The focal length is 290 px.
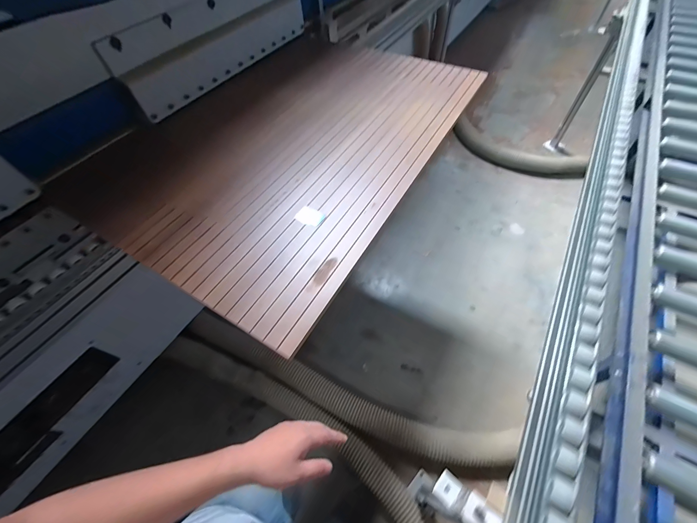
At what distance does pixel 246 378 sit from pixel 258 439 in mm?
1002

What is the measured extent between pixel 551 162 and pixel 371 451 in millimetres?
2126

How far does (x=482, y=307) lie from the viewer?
1437 millimetres

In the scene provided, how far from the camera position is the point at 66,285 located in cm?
64.5

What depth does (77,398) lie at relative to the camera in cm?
106.8

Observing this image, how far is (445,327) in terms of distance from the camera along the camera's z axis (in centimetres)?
142.0

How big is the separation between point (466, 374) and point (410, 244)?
0.714m

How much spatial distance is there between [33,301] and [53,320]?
0.223ft

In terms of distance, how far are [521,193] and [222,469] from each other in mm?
2130

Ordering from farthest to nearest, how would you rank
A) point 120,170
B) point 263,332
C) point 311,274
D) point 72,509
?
point 120,170, point 311,274, point 263,332, point 72,509

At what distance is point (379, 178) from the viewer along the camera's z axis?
2.365 ft

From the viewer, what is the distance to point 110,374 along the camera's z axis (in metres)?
1.131

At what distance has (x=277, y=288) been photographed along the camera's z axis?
565mm

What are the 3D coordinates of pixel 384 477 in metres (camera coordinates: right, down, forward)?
(0.133, 0.802, 1.094)

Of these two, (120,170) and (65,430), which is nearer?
(120,170)

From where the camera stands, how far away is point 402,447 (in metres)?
1.179

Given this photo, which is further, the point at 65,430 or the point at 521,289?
the point at 521,289

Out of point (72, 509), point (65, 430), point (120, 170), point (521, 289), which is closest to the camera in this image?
point (72, 509)

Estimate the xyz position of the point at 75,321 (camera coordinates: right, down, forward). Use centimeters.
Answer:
(-64.6, 14.3, 69.6)

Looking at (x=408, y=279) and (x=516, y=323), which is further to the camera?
(x=408, y=279)

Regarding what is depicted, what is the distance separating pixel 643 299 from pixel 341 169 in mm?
949

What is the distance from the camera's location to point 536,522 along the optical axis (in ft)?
1.239

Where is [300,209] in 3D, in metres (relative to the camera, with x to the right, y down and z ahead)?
(-0.111, -0.119, 0.677)
